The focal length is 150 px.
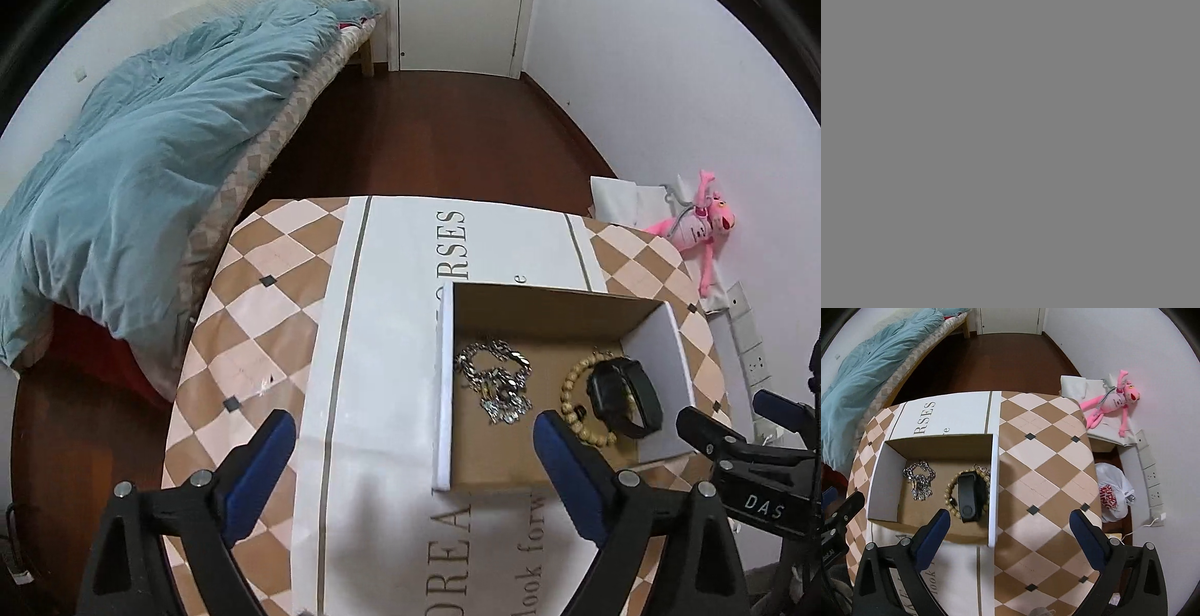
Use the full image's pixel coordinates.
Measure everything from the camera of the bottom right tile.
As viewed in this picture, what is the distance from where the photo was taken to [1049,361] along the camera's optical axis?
1119 millimetres

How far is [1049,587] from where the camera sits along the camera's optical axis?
0.158 meters

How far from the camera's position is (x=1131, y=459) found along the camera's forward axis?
55.1 cm

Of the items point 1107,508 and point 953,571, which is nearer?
point 953,571

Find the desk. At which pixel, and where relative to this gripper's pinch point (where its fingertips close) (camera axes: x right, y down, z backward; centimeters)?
(1048, 459), offset (6.2, -5.1, -10.0)

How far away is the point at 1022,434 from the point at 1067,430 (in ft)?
0.283

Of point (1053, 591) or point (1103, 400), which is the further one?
point (1103, 400)

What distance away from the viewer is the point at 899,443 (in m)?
0.172

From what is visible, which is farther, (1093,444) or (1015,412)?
(1093,444)

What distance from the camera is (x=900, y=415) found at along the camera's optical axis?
0.870 ft

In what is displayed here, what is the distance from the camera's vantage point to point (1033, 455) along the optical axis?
23.2cm

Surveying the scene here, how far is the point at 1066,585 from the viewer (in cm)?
15.8

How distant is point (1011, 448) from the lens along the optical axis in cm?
23.6

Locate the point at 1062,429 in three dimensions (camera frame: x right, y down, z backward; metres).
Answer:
(0.098, -0.073, -0.252)

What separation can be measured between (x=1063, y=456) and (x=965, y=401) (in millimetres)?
222

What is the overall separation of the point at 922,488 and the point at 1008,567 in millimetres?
178

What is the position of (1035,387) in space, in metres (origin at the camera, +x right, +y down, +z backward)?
(0.193, -0.604, -0.946)

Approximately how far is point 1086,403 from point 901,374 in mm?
878
